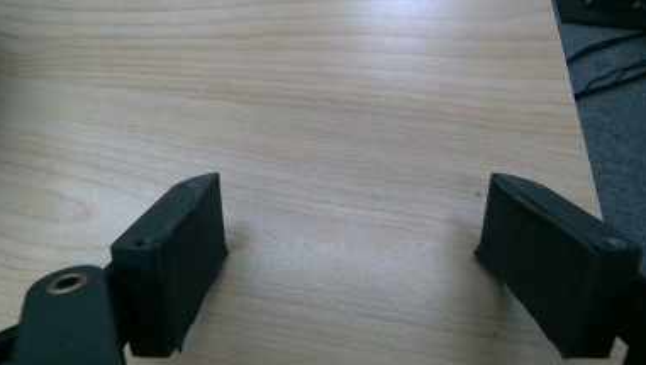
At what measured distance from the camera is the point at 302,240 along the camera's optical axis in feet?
0.349

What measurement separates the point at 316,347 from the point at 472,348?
39mm

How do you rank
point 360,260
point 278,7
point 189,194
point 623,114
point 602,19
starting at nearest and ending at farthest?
point 189,194
point 360,260
point 278,7
point 623,114
point 602,19

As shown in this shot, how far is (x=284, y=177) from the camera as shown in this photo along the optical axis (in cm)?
11.6

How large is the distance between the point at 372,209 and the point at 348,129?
0.098 feet

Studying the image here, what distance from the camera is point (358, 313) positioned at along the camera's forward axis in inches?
3.82

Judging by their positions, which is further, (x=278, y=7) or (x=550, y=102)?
(x=278, y=7)

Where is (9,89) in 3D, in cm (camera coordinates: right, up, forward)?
(-11.5, 3.4, 13.3)

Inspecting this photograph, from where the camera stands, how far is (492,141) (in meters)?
0.122

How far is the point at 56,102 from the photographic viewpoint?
130mm

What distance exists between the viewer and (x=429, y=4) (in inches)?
6.11

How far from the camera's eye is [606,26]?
3.803ft

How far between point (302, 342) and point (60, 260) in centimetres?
7.2

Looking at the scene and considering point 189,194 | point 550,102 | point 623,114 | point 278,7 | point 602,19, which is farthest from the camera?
point 602,19

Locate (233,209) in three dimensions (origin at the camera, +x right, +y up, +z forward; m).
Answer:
(-0.027, -0.008, 0.111)

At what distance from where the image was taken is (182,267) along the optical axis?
69 mm

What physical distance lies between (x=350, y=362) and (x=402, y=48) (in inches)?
4.41

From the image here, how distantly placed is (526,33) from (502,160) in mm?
65

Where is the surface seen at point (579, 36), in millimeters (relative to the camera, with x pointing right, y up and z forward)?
(815, 465, 1154)

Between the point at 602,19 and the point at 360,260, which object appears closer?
the point at 360,260

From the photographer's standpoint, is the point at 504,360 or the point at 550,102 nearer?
the point at 504,360

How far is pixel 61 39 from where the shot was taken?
0.478ft

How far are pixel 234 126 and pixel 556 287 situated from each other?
0.330 ft
